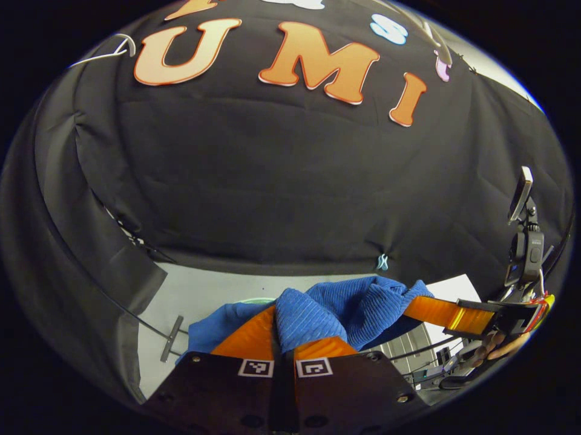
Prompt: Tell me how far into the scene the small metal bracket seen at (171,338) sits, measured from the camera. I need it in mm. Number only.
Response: 597

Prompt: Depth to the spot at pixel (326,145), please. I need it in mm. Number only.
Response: 650

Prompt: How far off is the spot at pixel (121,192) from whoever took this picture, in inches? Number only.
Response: 22.8

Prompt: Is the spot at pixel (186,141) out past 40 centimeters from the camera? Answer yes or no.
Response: Yes.

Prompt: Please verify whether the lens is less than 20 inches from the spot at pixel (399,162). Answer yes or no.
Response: No.

